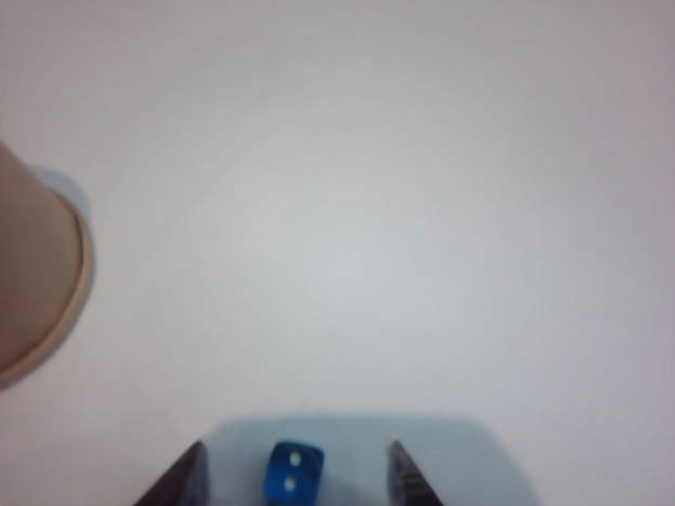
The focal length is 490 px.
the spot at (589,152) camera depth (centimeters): 17
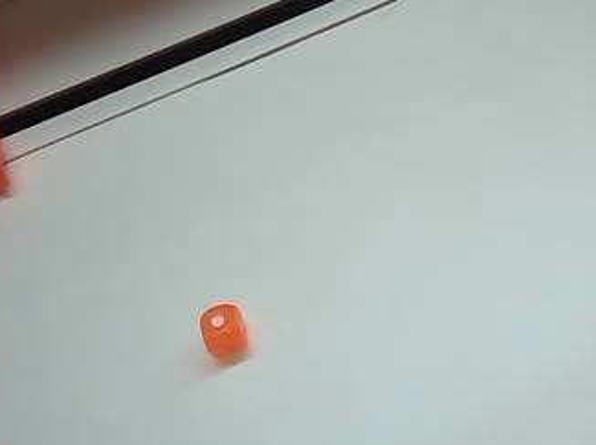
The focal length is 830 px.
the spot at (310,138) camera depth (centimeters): 31
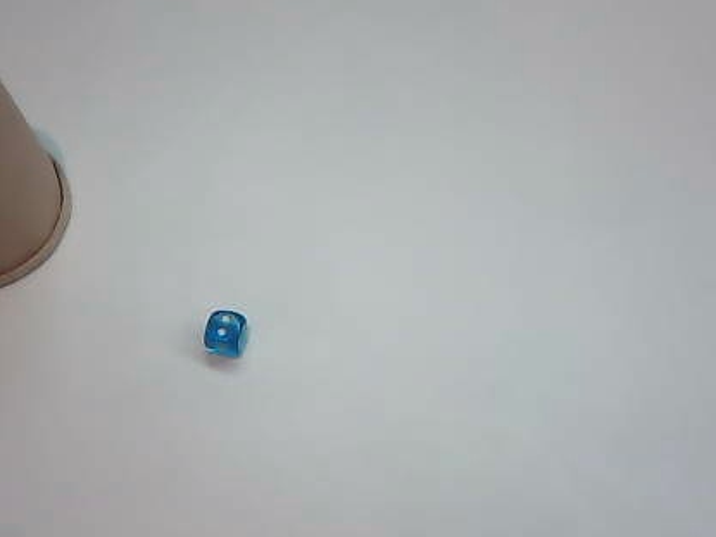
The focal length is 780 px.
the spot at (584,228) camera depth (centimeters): 30
